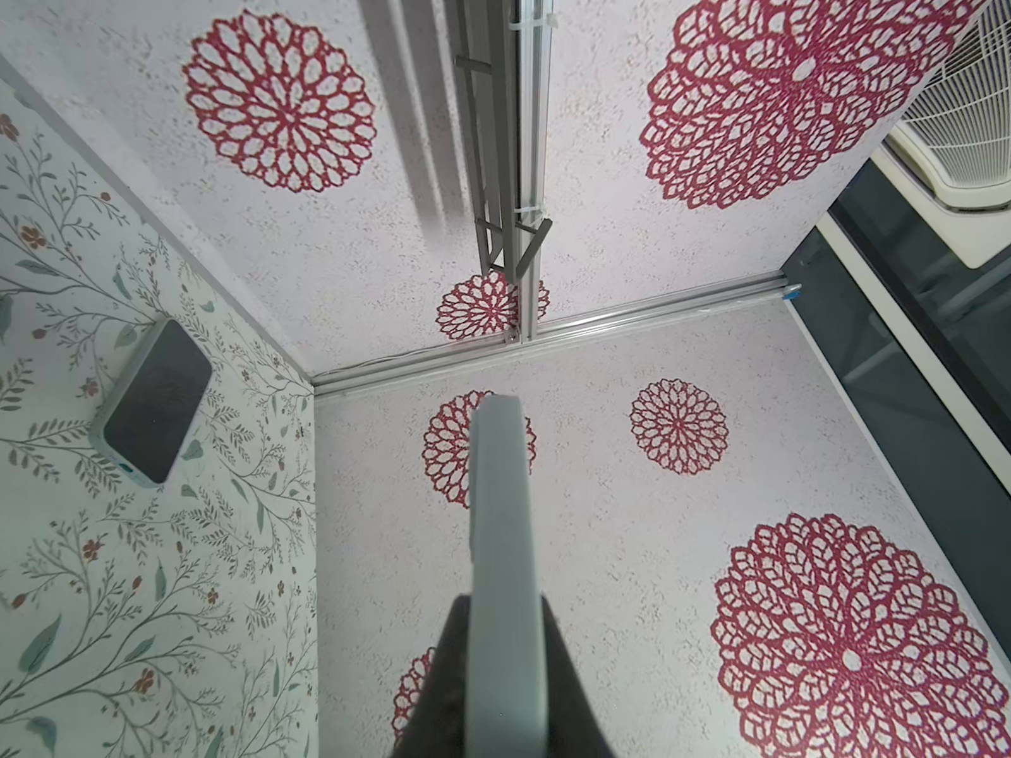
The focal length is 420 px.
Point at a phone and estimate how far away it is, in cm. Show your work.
Position in the image: (141, 424)
Edge pixels: (119, 379), (191, 422)
Apparent size = sqrt((191 - 119)^2 + (422 - 379)^2) = 84 px
Real size ≈ 7.3 cm
Distance = focal length * real size / apparent size = 420 * 7.3 / 84 = 36.5 cm
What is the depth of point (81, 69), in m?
0.36
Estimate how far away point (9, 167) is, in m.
0.30
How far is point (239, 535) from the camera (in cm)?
47.9
